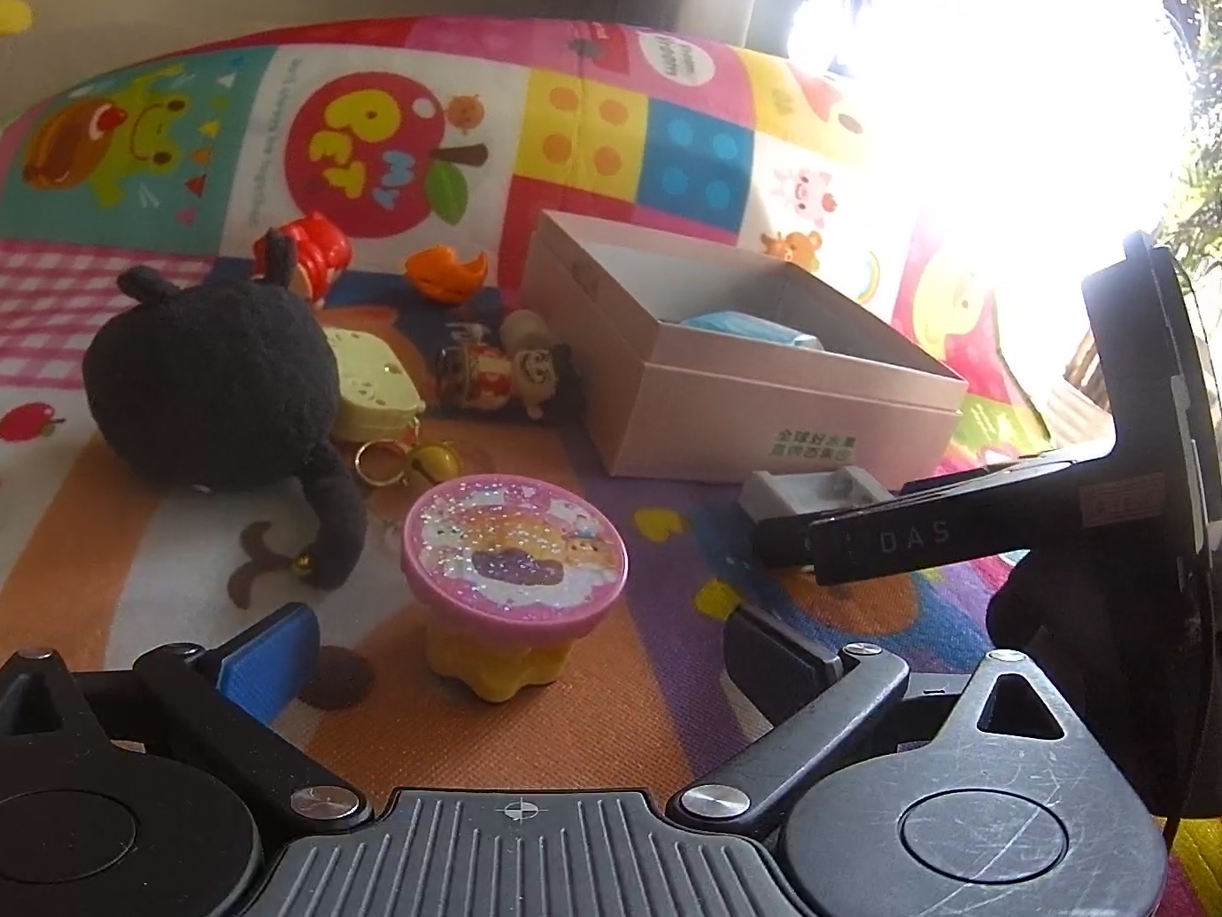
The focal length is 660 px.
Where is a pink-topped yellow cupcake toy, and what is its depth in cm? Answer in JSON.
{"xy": [513, 583], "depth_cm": 14.6}
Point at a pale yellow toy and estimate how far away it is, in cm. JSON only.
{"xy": [375, 388], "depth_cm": 24.9}
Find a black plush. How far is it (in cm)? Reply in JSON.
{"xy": [216, 388], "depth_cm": 18.3}
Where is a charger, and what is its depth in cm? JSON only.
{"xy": [809, 490], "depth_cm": 27.1}
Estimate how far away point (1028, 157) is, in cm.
171.8
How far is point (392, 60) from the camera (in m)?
0.431
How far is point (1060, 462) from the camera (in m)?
0.143
